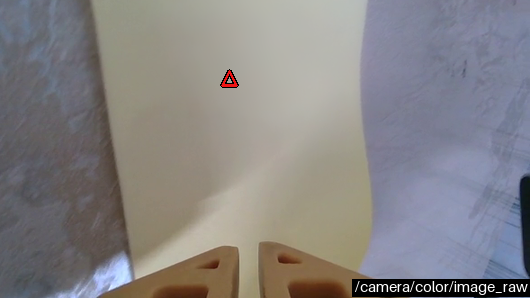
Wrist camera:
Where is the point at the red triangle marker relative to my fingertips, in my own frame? left 0.005 m, up 0.042 m and forward 0.025 m
